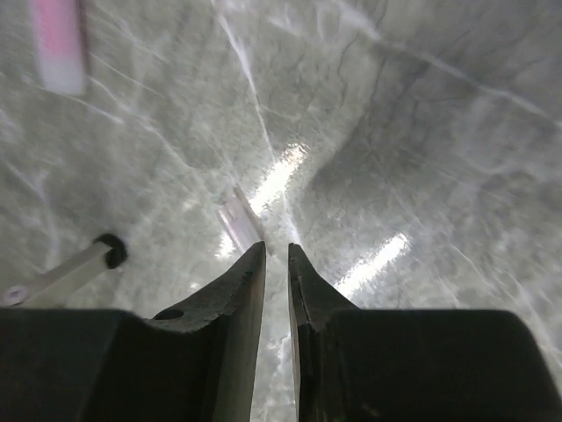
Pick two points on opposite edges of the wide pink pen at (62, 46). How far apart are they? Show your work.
Real size ≈ 2.1 cm
Endpoints: (37, 49), (81, 44)
Size in the image = √((81 - 37)² + (49 - 44)²) = 44 px
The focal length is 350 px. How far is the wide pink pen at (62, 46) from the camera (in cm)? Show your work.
Depth = focal length · real size / size in the image = 350 · 2.1 / 44 = 16.7 cm
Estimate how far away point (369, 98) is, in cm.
15.1
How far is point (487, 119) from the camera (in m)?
0.142
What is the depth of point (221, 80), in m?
0.166
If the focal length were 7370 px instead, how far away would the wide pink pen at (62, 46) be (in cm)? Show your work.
Depth = focal length · real size / size in the image = 7370 · 2.1 / 44 = 351.8 cm
